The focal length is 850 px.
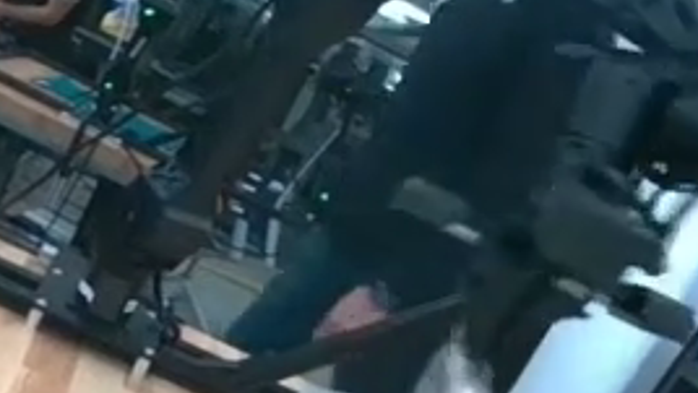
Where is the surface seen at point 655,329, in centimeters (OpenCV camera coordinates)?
(17.4, 7.9, 52.4)

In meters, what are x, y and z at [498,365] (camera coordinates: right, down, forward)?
(0.087, 0.102, 0.522)

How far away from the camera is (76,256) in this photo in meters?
0.82

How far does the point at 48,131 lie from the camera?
6.358ft

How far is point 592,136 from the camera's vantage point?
1.692 feet

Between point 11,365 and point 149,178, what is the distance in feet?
0.70

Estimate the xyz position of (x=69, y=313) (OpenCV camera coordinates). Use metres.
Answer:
(-0.257, 0.107, 0.743)

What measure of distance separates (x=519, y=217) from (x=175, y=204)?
1.081 ft

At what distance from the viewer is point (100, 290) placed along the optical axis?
0.76m

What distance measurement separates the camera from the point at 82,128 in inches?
78.35

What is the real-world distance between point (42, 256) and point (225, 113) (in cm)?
31.5

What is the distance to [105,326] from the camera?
2.476ft

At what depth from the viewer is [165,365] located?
0.77 metres

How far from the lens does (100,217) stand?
2.506 ft

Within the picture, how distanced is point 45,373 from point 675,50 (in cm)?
49.3

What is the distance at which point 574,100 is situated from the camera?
0.53 m
